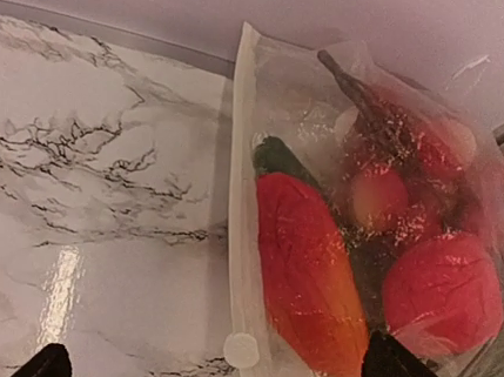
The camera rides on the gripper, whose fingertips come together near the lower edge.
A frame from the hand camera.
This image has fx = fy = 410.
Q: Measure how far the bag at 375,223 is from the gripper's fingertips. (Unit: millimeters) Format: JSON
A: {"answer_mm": 137}
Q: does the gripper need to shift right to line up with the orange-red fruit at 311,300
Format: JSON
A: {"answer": true}
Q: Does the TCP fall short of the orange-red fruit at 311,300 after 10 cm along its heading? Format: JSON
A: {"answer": false}
